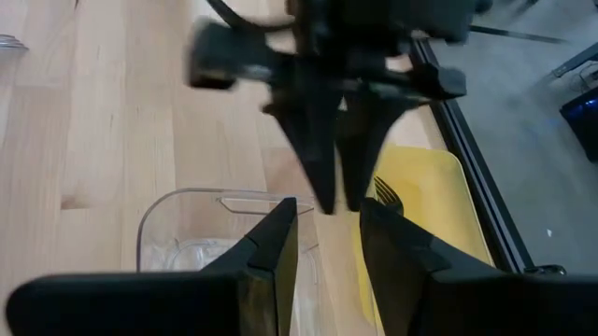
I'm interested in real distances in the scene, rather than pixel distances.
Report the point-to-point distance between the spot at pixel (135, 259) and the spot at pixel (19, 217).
9.8 centimeters

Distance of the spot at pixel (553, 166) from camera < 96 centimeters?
no

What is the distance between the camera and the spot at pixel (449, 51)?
234.9 centimeters

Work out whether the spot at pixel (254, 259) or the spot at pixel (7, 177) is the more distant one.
the spot at pixel (7, 177)

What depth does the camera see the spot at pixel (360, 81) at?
18.1 centimeters

